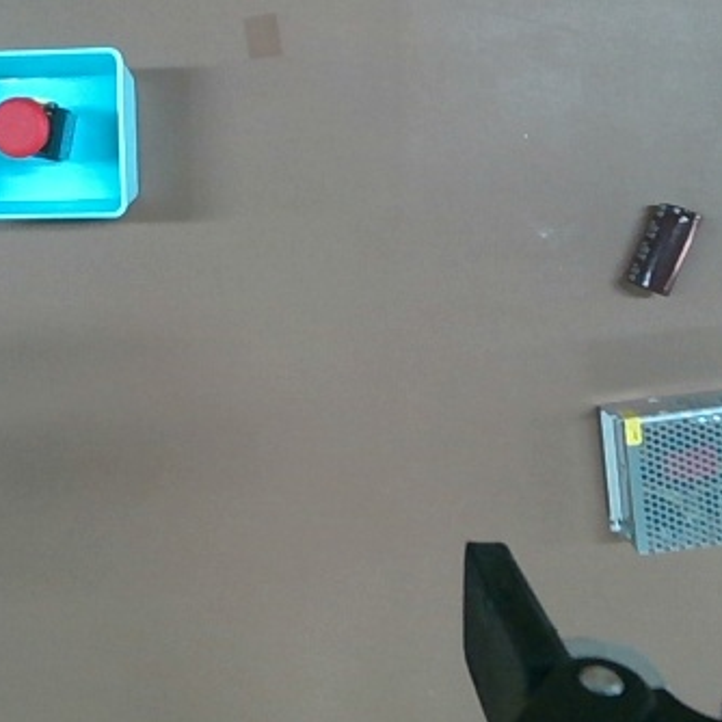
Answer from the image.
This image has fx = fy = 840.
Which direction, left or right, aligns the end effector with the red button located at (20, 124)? left
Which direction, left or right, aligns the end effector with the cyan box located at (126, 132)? left
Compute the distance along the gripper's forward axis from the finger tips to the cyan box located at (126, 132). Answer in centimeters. 40.1 centimeters
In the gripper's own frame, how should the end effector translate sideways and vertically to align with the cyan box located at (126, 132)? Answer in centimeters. left 8.8 centimeters, up 10.4 centimeters
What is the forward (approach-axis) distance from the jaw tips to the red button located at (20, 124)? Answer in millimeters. 376 millimeters
